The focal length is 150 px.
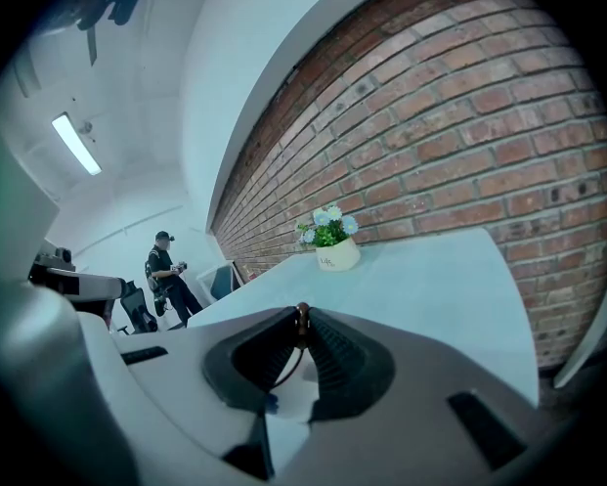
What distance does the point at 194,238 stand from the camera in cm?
247.1

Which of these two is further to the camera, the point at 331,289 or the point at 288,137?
the point at 288,137

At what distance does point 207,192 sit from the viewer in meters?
1.181

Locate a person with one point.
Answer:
(171, 275)

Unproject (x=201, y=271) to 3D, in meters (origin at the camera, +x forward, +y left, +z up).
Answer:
(2.501, 1.967, -0.563)

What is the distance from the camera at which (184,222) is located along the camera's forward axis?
94.48 inches

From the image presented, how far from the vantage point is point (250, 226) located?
1.104 meters

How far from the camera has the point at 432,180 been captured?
0.891ft

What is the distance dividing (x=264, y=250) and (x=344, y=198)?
0.795 metres

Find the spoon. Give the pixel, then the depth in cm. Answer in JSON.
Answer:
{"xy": [301, 323], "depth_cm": 10.1}

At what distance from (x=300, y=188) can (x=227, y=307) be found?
53.9cm

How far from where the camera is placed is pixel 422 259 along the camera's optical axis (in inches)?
10.38

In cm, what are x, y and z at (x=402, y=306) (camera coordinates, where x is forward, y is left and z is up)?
(19.2, -15.0, -9.7)

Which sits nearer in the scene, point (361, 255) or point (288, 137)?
point (361, 255)

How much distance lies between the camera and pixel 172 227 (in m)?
2.293

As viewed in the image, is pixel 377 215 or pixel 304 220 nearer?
pixel 377 215

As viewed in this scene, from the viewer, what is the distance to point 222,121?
550mm

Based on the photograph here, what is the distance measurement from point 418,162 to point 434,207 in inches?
4.63

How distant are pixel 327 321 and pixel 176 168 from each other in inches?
149.91
